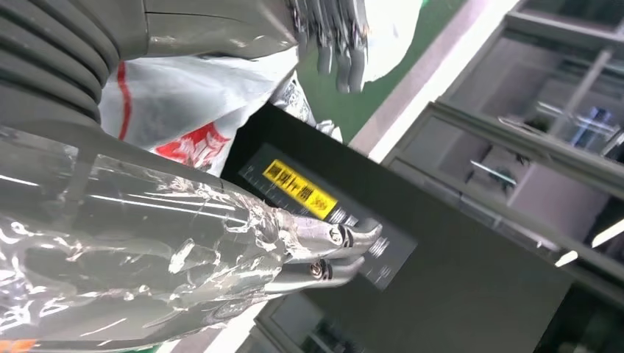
Measured from the camera, the spot at (242, 134) is 396 millimetres away.
The depth of the spot at (291, 103) is 512 millimetres.
As the crow flies, the spot at (291, 103) to the spot at (242, 134) is 144 millimetres.
